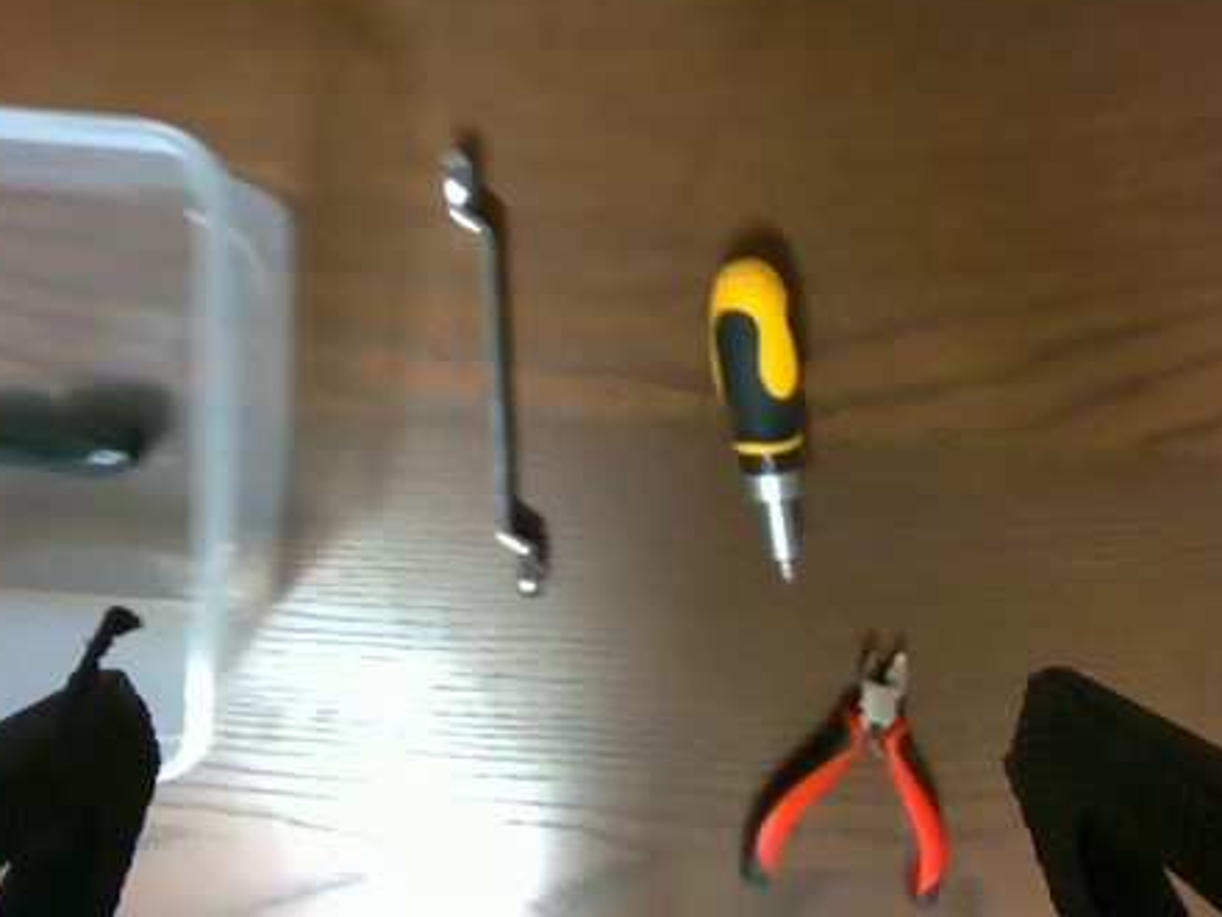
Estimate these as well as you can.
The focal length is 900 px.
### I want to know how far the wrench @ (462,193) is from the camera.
about 12.9 inches

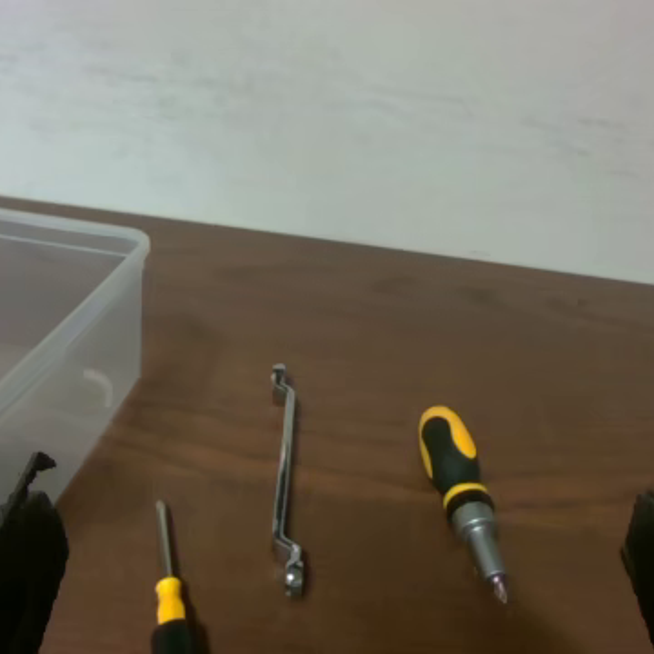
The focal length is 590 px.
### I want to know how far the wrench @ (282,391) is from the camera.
about 15.5 inches

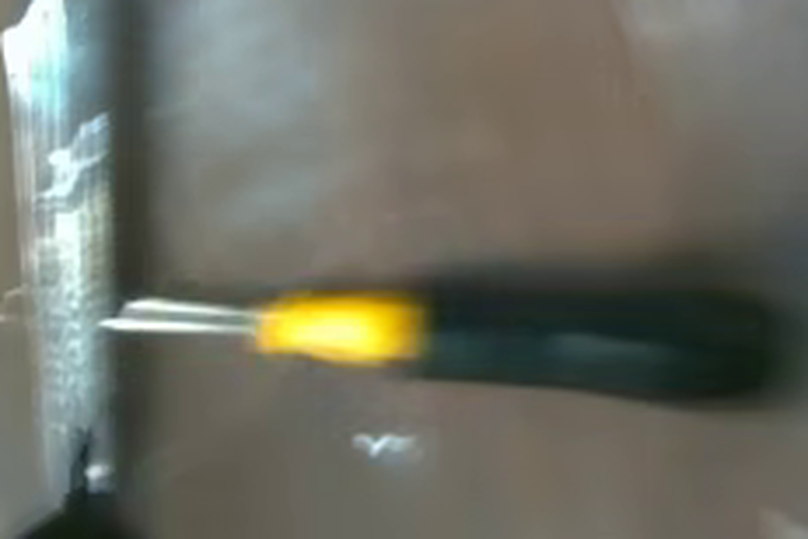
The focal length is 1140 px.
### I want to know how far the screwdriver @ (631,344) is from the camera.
about 9.3 inches

